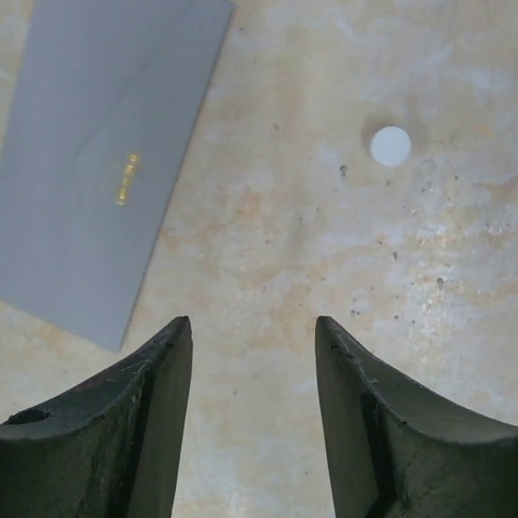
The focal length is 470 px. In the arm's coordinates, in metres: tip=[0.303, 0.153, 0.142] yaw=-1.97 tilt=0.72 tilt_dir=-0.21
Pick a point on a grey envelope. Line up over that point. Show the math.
Grey envelope: pixel (121, 54)
Going straight down, the gripper lands at: (292, 261)
Offset right in the picture ≈ -0.099 m
Offset up in the picture ≈ 0.117 m
Picture right, in the arm's axes = (cos(yaw), sin(yaw)) = (cos(-1.97), sin(-1.97)) = (-0.389, -0.921)
Picture up, in the arm's axes = (-sin(yaw), cos(yaw)) = (0.921, -0.389)
Move = offset right * picture right + offset up * picture up = -0.099 * (-0.389, -0.921) + 0.117 * (0.921, -0.389) = (0.146, 0.046) m
Target = tip + move = (0.303, 0.153) + (0.146, 0.046) = (0.449, 0.199) m
Distance to move = sqrt(0.146^2 + 0.046^2) = 0.153 m
Already lined up (within 0.02 m)? 0.153 >= 0.02, so no
